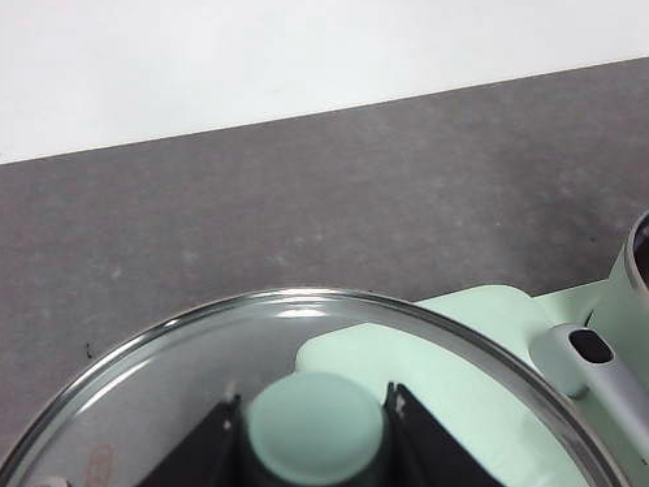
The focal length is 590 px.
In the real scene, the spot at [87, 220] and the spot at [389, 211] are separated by 29.3 cm, point to point.
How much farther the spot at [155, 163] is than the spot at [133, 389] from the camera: 47.8 cm.
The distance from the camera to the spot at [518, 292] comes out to 39.6 cm.
